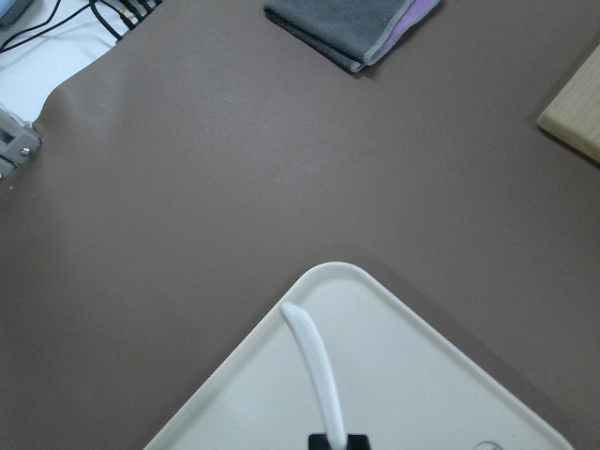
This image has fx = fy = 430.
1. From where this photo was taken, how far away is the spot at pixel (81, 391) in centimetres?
32.4 cm
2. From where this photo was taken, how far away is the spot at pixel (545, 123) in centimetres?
33.0 cm
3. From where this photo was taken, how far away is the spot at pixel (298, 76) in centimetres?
38.4 cm
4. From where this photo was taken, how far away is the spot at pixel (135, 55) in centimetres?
41.7 cm
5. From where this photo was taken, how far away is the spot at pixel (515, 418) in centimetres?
27.8 cm
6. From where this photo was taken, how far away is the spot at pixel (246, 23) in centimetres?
41.1 cm
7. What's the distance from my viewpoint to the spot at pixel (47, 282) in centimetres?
35.5 cm
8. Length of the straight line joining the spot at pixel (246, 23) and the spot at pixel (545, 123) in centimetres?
27.6 cm
